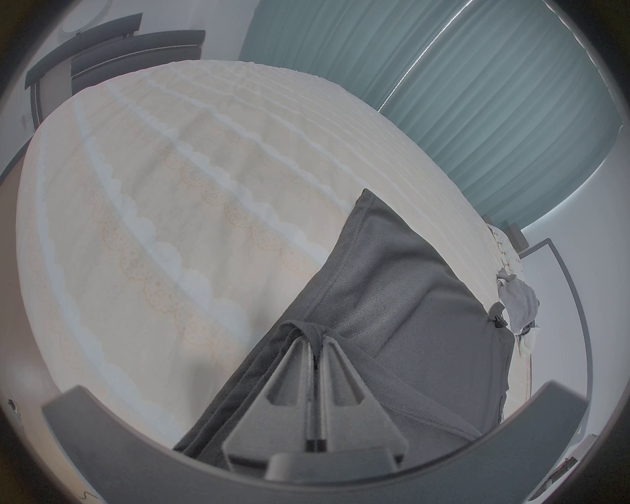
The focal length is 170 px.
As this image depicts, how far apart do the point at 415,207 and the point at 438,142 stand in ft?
4.438

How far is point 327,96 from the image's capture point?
0.455 meters

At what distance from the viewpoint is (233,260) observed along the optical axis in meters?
0.108

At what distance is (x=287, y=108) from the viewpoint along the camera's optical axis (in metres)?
0.260

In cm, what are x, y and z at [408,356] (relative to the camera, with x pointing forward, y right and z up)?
(12.5, 8.4, -9.3)

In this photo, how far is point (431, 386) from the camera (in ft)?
0.390

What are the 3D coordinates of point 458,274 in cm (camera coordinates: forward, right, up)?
(25.5, 26.6, -4.1)

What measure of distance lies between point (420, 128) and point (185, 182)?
63.22 inches

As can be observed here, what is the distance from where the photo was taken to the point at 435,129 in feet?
3.167

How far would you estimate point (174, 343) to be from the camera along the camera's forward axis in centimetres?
7.1

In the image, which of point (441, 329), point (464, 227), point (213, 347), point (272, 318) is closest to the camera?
point (213, 347)

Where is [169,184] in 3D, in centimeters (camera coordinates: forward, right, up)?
(10.7, -11.8, 5.6)

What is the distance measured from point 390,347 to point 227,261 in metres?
0.142

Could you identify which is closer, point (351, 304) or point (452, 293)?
point (351, 304)

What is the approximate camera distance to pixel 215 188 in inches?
4.89

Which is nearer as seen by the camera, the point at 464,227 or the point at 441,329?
the point at 441,329

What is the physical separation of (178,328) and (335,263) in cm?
11.6

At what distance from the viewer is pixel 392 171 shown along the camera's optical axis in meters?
0.318

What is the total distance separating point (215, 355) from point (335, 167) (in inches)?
9.37

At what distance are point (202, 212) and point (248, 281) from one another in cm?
6.3

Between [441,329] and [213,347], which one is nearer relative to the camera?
[213,347]

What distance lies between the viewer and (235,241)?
0.114 metres

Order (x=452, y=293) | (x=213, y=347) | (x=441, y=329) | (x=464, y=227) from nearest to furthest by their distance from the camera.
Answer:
(x=213, y=347) → (x=441, y=329) → (x=452, y=293) → (x=464, y=227)
